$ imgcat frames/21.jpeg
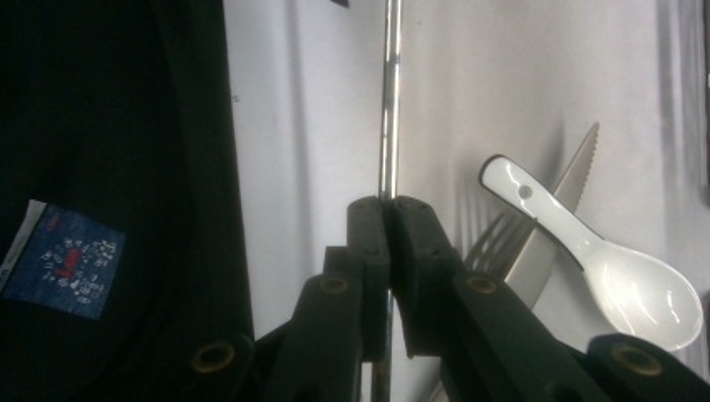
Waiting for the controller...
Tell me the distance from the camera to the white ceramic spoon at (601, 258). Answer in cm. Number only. 17.4
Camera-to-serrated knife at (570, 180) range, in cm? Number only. 16.9
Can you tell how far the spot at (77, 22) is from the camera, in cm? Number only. 17.7
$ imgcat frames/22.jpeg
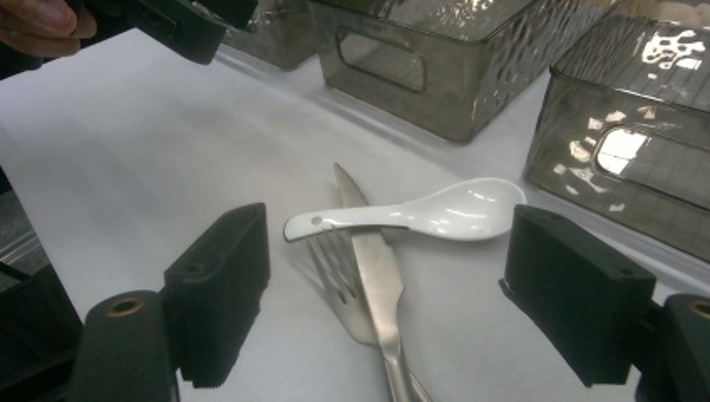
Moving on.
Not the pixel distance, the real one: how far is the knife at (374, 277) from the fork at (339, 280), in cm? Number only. 2.2
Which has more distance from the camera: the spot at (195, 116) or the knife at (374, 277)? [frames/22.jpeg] spot at (195, 116)
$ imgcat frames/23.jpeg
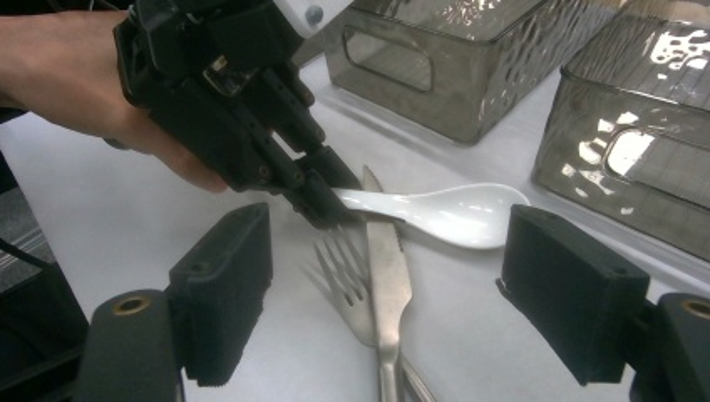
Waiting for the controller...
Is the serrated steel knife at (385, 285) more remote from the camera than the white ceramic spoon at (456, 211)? no
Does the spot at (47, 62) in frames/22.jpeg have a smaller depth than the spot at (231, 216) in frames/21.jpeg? no
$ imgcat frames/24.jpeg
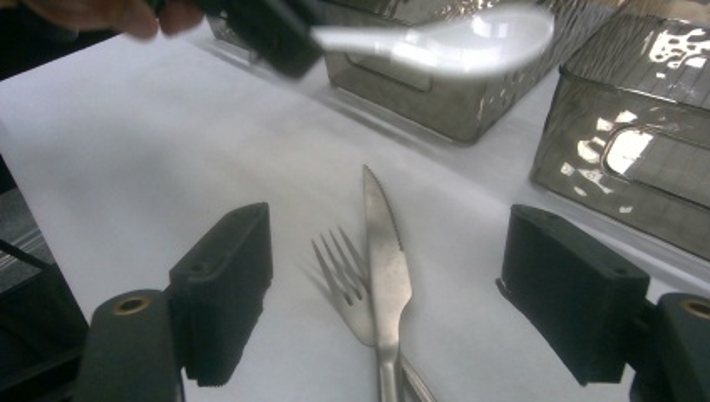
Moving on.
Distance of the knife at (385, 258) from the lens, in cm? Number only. 19.1
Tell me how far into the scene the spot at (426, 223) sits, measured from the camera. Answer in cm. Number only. 22.0
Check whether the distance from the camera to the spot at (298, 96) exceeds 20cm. yes
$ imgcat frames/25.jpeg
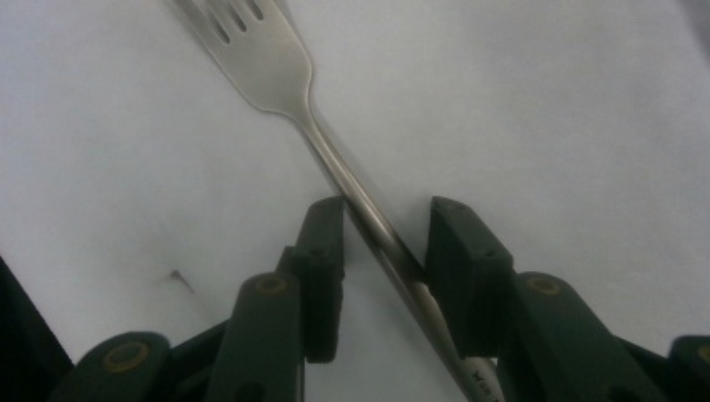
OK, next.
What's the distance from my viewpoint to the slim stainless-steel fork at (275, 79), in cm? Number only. 10.7
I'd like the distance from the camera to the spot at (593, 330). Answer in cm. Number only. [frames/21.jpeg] 19.1
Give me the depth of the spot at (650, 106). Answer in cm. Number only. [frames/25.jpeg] 10.6
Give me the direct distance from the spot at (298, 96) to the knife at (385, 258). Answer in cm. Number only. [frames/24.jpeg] 19.5
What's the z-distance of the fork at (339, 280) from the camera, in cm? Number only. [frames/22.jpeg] 19.7
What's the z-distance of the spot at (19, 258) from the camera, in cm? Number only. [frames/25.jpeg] 11.5
